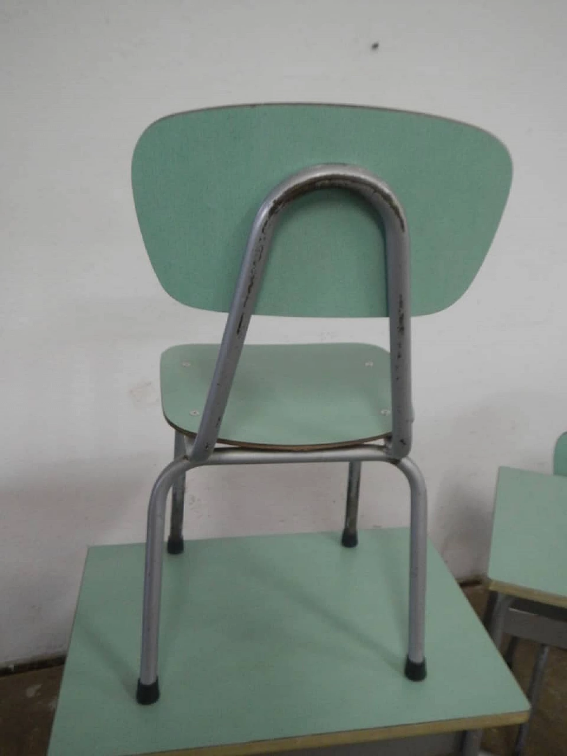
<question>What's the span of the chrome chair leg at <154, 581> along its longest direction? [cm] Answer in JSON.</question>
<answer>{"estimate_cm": 27.6}</answer>
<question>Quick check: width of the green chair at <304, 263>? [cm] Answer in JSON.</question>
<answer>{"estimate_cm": 29.8}</answer>
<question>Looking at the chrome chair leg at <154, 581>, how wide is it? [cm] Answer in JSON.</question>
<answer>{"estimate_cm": 1.8}</answer>
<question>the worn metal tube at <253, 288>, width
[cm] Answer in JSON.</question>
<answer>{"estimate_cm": 17.9}</answer>
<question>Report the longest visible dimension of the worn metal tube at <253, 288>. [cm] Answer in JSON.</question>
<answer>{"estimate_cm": 32.6}</answer>
